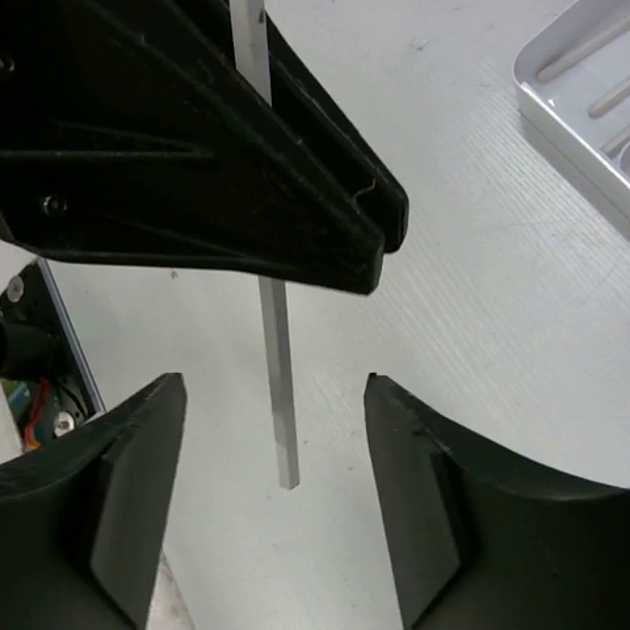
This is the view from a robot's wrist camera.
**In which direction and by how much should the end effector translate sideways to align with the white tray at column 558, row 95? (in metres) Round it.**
right by 0.18

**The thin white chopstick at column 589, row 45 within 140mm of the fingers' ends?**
no

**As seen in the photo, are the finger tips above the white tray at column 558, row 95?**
no

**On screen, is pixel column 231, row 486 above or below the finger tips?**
below

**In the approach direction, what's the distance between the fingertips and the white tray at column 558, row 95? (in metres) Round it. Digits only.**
0.24

